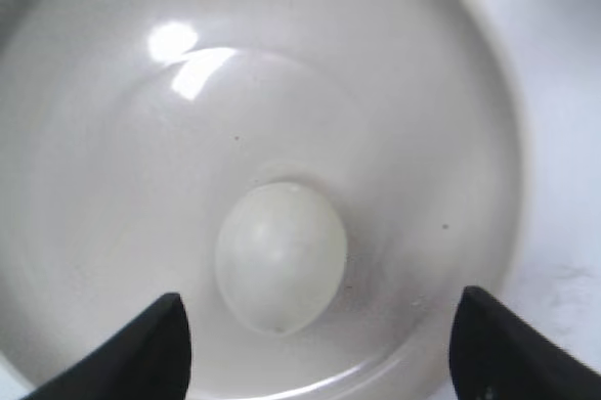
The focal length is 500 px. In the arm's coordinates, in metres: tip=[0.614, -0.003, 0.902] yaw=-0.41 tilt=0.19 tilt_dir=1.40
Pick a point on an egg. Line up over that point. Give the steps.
Egg: pixel (282, 257)
Where the gripper would land: (331, 230)
Error right in the image ≈ -0.021 m
Error up in the image ≈ -0.014 m
Image right, in the arm's axes = (cos(yaw), sin(yaw)) = (cos(-0.41), sin(-0.41)) = (0.917, -0.399)
Image up, in the arm's axes = (-sin(yaw), cos(yaw)) = (0.399, 0.917)
Move = error right * image right + error up * image up = -0.021 * (0.917, -0.399) + (-0.014) * (0.399, 0.917) = (-0.025, -0.004) m
Target = tip + move = (0.614, -0.003) + (-0.025, -0.004) = (0.589, -0.007) m
Length of the move = sqrt((-0.025)^2 + (-0.004)^2) = 0.025 m
Lined up to begin with (within 0.02 m)? 0.025 >= 0.02, so no
